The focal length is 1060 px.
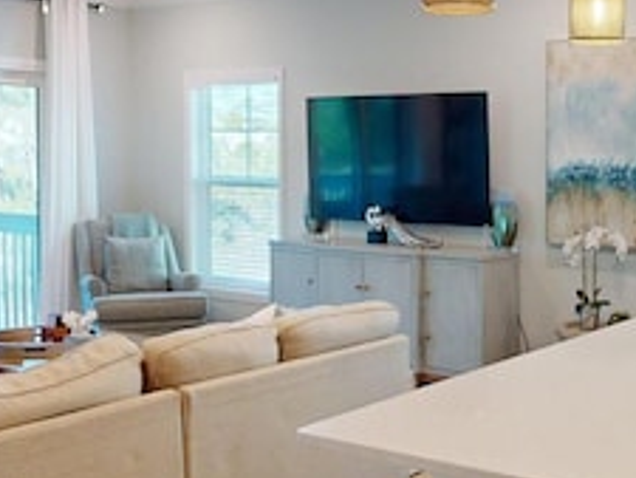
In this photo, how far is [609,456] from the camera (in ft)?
6.21

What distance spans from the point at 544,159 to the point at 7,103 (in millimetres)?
3685

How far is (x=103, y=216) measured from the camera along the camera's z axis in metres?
7.92

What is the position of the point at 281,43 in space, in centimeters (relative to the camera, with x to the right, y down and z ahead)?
(-23, -131, 721)

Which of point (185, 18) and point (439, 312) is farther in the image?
point (185, 18)

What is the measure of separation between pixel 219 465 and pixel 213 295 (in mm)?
4396

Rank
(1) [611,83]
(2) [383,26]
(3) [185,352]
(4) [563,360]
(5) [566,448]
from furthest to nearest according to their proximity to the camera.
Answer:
(2) [383,26] > (1) [611,83] > (3) [185,352] > (4) [563,360] > (5) [566,448]

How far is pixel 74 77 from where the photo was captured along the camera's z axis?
7.45 metres

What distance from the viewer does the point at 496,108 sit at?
617 cm

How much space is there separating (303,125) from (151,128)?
1.46 m

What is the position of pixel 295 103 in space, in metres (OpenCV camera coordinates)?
(-0.14, -0.91, 7.15)

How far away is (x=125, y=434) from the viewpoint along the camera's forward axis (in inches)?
120

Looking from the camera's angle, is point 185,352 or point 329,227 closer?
point 185,352

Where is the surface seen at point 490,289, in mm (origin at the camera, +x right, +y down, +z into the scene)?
(975, 287, 5874)

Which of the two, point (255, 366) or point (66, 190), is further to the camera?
point (66, 190)

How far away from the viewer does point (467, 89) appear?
630 centimetres

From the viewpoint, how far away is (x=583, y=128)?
5.76 metres

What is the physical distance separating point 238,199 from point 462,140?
78.0 inches

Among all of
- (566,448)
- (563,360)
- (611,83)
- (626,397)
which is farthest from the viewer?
(611,83)

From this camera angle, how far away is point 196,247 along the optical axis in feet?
25.8

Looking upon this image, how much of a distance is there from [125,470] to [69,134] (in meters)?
4.72

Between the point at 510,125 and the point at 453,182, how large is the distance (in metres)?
0.48

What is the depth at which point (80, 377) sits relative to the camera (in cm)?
302
